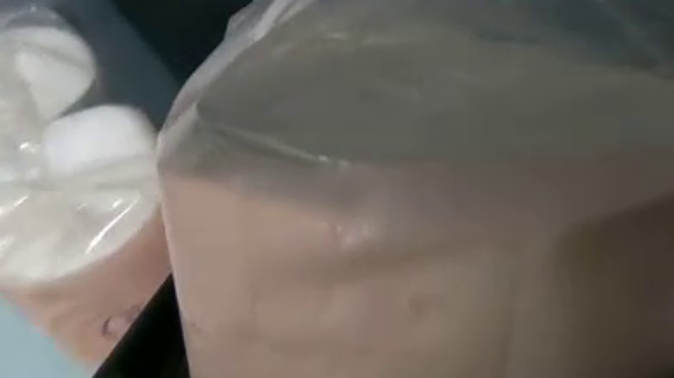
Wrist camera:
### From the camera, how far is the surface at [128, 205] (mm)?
197

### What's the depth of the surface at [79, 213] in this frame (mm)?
197

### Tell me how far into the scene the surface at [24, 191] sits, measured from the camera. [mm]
203

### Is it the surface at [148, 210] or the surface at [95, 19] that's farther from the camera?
surface at [95, 19]

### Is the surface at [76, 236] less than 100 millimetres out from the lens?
No.

